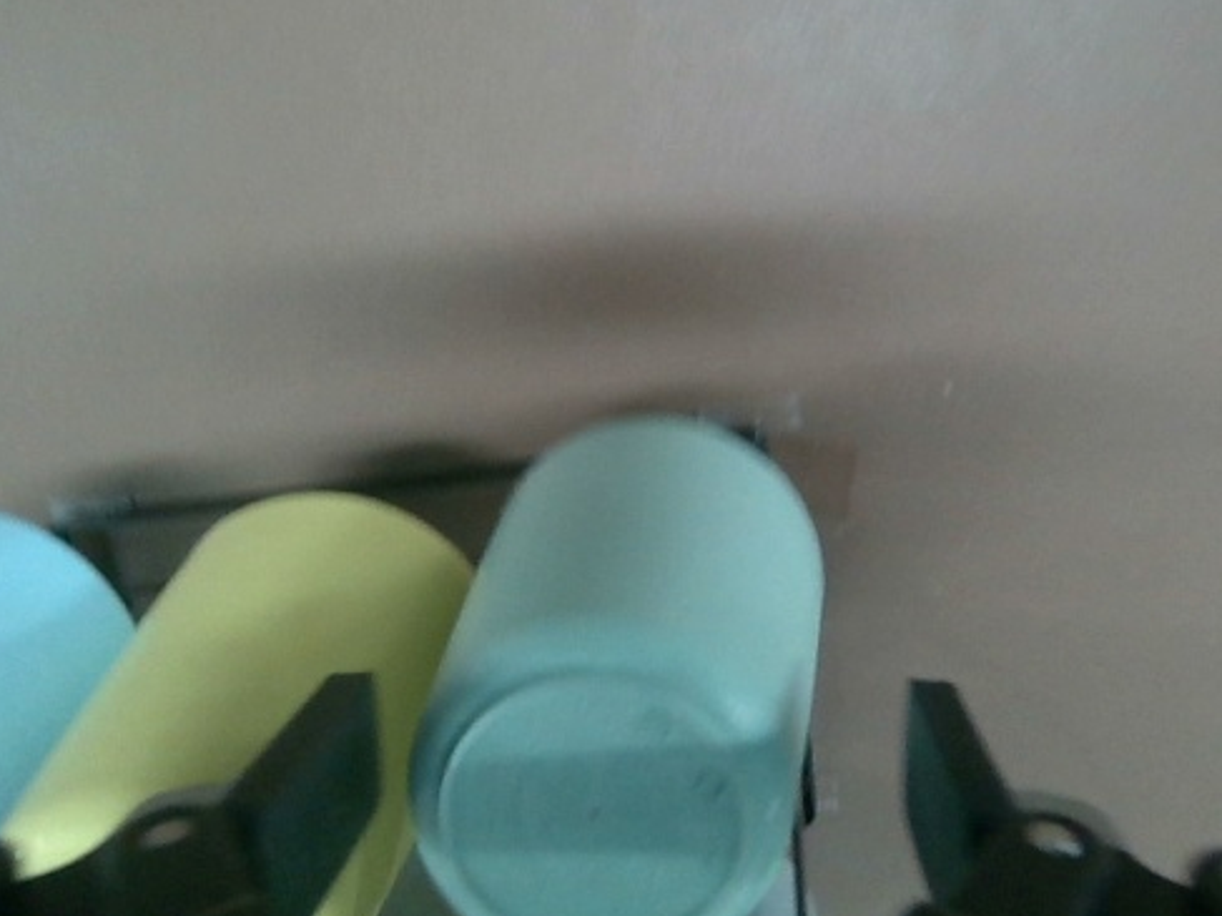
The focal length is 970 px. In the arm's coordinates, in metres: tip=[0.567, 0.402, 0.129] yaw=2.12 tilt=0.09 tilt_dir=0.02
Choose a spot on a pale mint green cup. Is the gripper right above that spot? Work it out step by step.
Pale mint green cup: at (636, 731)
Where the gripper would land: (650, 708)
Error right in the picture ~ 0.001 m
Error up in the picture ~ 0.009 m (measured parallel to the ground, though from here the point appears below the landing spot)
Picture right, in the arm's axes = (cos(yaw), sin(yaw)) = (cos(2.12), sin(2.12)) = (-0.522, 0.853)
Picture up, in the arm's axes = (-sin(yaw), cos(yaw)) = (-0.853, -0.522)
Move = error right * picture right + error up * picture up = 0.001 * (-0.522, 0.853) + 0.009 * (-0.853, -0.522) = (-0.008, -0.004) m
Goal = tip + move = (0.567, 0.402) + (-0.008, -0.004) = (0.559, 0.398) m
Length of the move = sqrt((-0.008)**2 + (-0.004)**2) = 0.009 m
Lined up (within 0.02 m)? 0.009 < 0.02, so yes
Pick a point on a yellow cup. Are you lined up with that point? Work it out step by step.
Yellow cup: at (234, 666)
Where the gripper would land: (650, 708)
Error right in the picture ~ -0.075 m
Error up in the picture ~ 0.005 m
Picture right, in the arm's axes = (cos(yaw), sin(yaw)) = (cos(2.12), sin(2.12)) = (-0.522, 0.853)
Picture up, in the arm's axes = (-sin(yaw), cos(yaw)) = (-0.853, -0.522)
Move = error right * picture right + error up * picture up = -0.075 * (-0.522, 0.853) + 0.005 * (-0.853, -0.522) = (0.035, -0.067) m
Goal = tip + move = (0.567, 0.402) + (0.035, -0.067) = (0.602, 0.335) m
Length of the move = sqrt(0.035**2 + (-0.067)**2) = 0.076 m
Lined up (within 0.02 m)? 0.076 >= 0.02, so no
